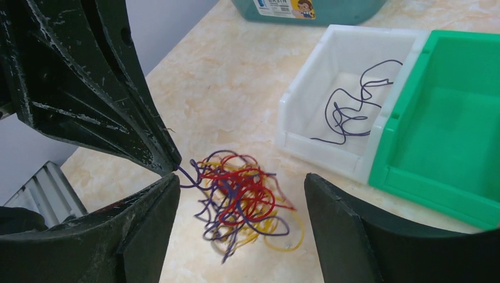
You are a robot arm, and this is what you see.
Drag the green bin at (448, 148) horizontally toward the nearest side edge of the frame. Which of its sides is at the front, right or left?
=> right
Stitching this image onto the right end of a panorama, would the green bin at (448, 148) sit nearer the stitch line than the far edge?
=> no
